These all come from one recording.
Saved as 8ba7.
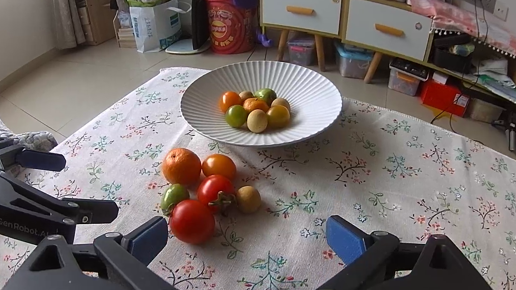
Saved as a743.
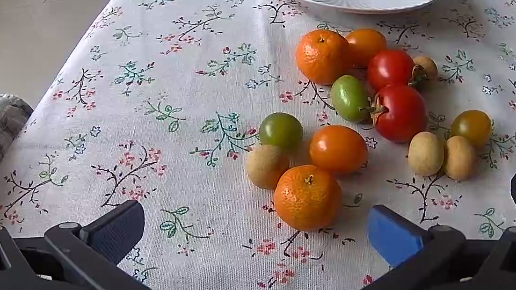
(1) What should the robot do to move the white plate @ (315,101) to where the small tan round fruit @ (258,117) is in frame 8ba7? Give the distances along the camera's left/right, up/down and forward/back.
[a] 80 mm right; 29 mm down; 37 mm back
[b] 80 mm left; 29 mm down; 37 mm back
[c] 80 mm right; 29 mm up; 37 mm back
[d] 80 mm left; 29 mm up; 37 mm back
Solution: b
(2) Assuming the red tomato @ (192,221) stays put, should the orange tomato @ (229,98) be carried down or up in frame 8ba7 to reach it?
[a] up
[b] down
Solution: b
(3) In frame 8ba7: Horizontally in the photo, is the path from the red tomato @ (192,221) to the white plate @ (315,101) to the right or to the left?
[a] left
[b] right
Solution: b
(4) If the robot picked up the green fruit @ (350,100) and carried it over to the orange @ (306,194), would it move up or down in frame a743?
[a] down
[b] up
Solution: a
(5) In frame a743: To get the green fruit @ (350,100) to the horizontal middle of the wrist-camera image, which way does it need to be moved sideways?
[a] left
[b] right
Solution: a
